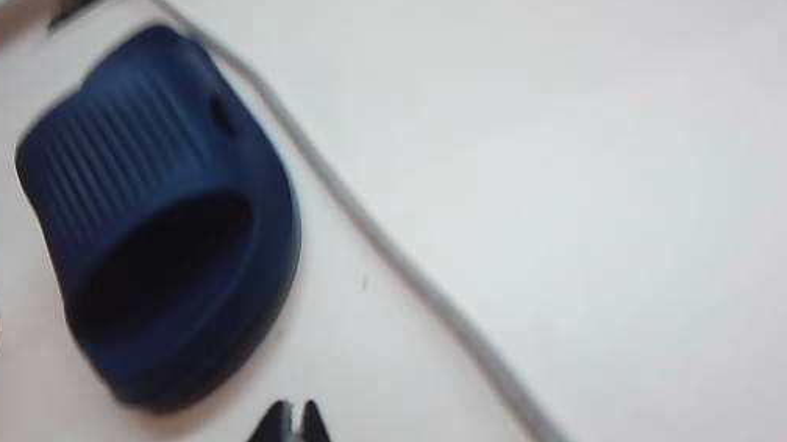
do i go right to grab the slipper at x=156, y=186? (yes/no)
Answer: No.
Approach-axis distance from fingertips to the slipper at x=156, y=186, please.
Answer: 0.181 m from the fingertips.
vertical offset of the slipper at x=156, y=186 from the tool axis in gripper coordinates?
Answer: It's 0.091 m down.
